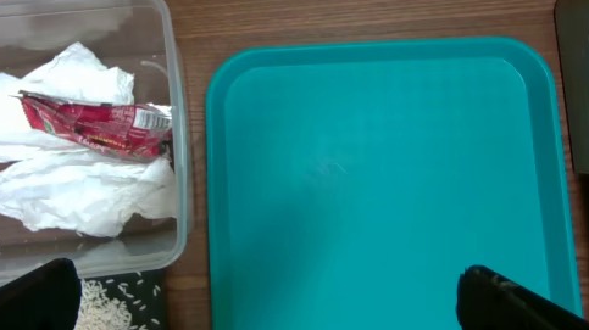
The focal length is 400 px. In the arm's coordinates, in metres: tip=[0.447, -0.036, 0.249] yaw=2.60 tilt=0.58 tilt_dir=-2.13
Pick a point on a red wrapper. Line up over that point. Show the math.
Red wrapper: at (99, 124)
Where the gripper would land: (265, 214)
Error right in the image ≈ -0.136 m
Error up in the image ≈ 0.073 m
Image right, in the arm's axes = (cos(yaw), sin(yaw)) = (cos(2.60), sin(2.60)) = (-0.857, 0.516)
Image up, in the arm's axes = (-sin(yaw), cos(yaw)) = (-0.516, -0.857)
Move = error right × image right + error up × image up = -0.136 × (-0.857, 0.516) + 0.073 × (-0.516, -0.857) = (0.079, -0.133) m
Target = tip + move = (0.447, -0.036) + (0.079, -0.133) = (0.526, -0.169) m
Distance to move = √(0.079² + (-0.133)²) = 0.155 m
Lined up to begin with (within 0.02 m)? 0.155 ≥ 0.02, so no
